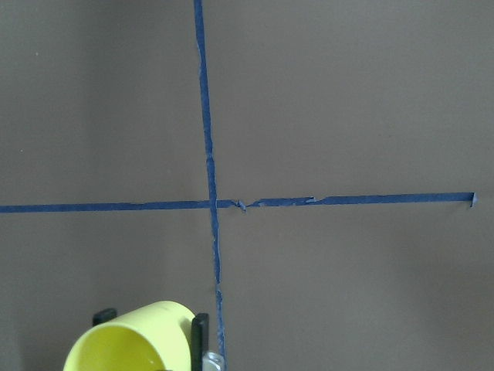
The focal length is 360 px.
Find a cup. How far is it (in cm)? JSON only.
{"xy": [130, 340], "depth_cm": 26.4}
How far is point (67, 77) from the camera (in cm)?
45.2
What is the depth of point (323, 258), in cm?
43.8
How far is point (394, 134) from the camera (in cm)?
41.1
